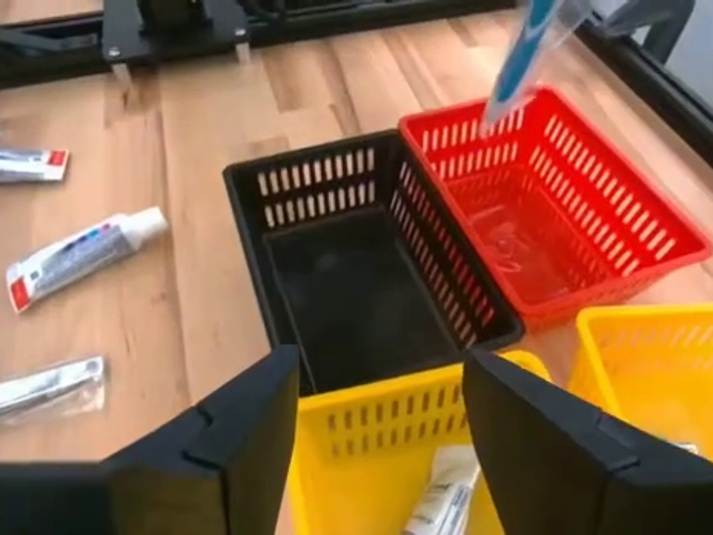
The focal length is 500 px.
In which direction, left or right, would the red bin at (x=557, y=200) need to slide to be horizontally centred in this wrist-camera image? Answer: left
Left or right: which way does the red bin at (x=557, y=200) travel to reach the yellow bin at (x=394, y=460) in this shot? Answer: left
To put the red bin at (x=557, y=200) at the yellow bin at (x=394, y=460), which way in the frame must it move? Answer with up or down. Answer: down
